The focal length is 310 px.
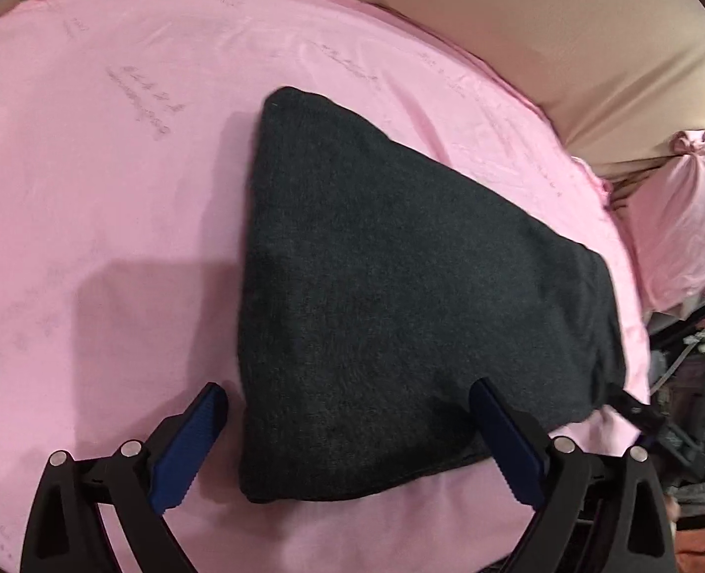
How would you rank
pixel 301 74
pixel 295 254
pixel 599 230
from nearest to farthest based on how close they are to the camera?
pixel 295 254, pixel 301 74, pixel 599 230

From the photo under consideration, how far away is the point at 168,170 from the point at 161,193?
1.5cm

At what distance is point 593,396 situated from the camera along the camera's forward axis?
0.605 feet

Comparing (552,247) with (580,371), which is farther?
(552,247)

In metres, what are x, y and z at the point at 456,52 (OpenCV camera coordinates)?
(0.185, -0.416, 0.404)

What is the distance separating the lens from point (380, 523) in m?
0.11

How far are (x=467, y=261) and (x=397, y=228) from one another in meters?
0.05

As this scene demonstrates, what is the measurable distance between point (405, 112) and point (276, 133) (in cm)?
16.9

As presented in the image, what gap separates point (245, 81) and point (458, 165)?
0.20 m

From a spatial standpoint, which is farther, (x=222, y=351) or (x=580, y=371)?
(x=580, y=371)

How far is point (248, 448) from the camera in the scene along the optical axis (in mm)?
94

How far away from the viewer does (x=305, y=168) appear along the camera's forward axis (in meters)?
0.15

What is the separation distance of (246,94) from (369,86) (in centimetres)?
13.6

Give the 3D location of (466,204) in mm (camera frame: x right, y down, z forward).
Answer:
(77, -56, 193)

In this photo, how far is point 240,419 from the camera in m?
0.10

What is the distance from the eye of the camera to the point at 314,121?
6.45 inches

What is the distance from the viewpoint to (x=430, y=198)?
178 mm

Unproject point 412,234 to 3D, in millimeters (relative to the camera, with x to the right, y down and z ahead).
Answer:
(32, -27, 158)

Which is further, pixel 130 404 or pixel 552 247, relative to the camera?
pixel 552 247

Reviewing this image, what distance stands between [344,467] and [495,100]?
55.4 cm

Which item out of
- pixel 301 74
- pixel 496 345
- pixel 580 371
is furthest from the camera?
pixel 301 74

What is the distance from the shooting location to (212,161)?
14.3cm

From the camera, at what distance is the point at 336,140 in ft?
0.54
